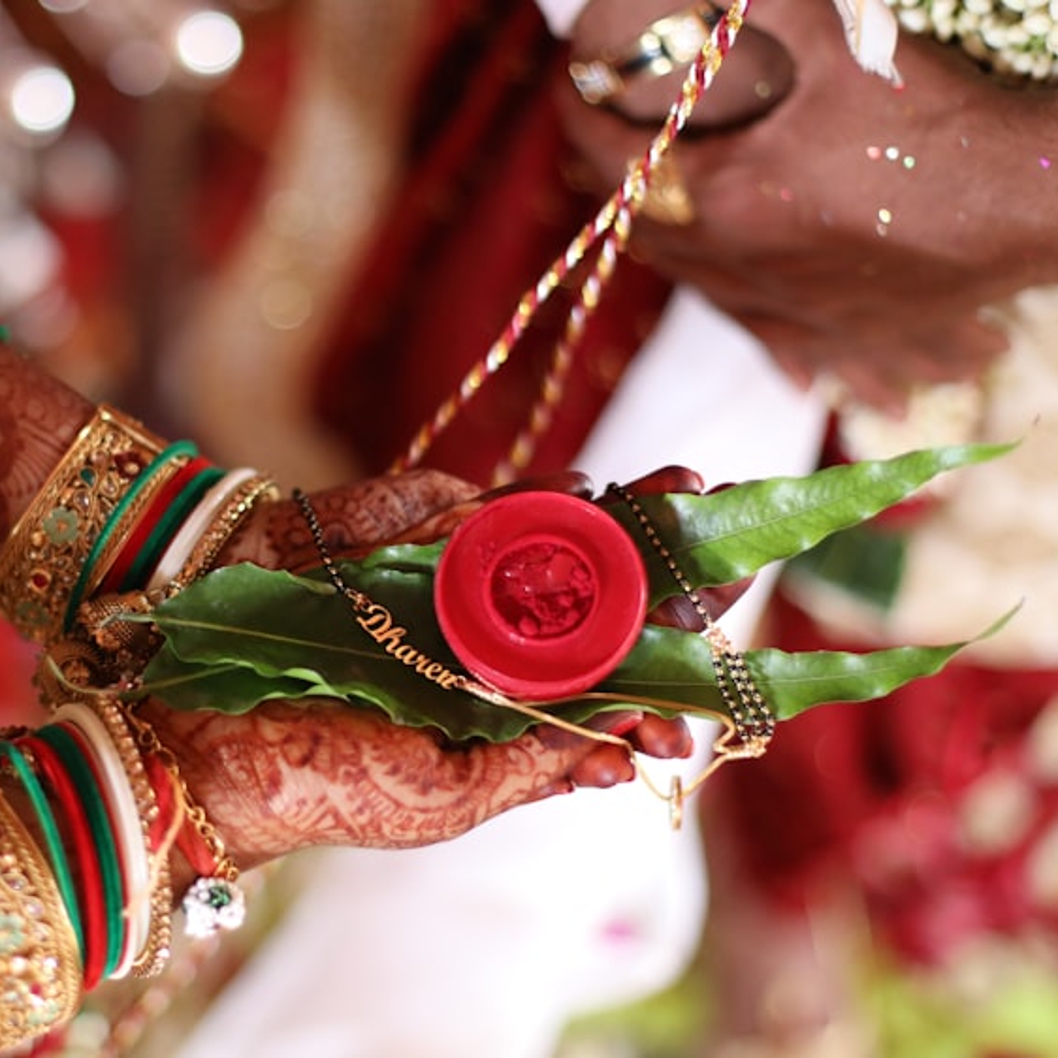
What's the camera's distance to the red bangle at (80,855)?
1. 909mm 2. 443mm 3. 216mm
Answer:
2
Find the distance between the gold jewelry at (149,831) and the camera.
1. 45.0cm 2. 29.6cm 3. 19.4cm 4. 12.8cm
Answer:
1
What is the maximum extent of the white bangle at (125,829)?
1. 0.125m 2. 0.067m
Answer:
2
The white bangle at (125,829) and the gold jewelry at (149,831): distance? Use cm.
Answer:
0.7cm
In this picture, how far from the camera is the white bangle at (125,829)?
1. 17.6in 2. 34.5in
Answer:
1
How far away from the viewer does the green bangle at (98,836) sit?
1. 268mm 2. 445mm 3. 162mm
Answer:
2
